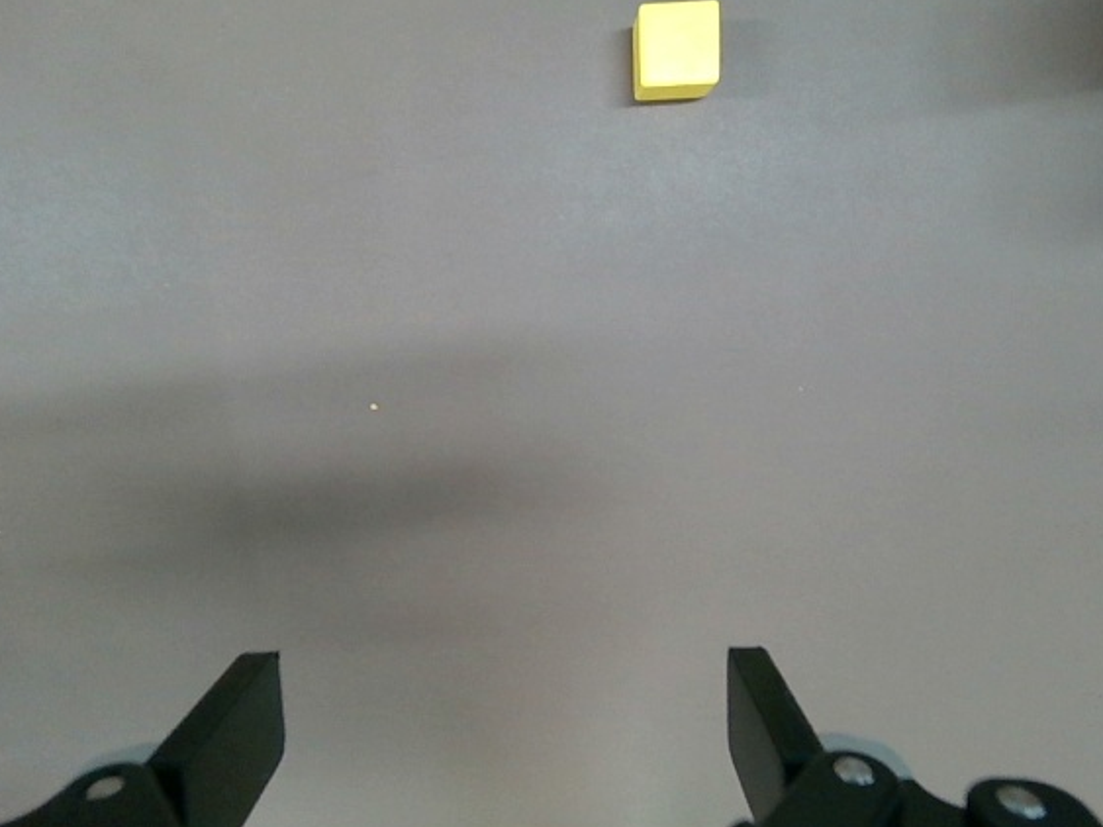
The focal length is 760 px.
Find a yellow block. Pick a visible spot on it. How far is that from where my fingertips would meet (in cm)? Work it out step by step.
Where the fingertips would meet: pixel (505, 663), depth ≈ 16.4 cm
Yellow block: pixel (674, 32), depth ≈ 46.6 cm
Forward = object depth − fingertip depth = 46.6 − 16.4 = 30.2 cm
Right of the fingertips ≈ 8.5 cm
Down from the fingertips ≈ -27.9 cm
Distance = √(forward² + right² + down²) = √(30.2² + 8.5² + (-27.9)²) = 42.0 cm
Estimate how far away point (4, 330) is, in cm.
55.2
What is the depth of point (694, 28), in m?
0.465
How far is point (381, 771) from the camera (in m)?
0.613
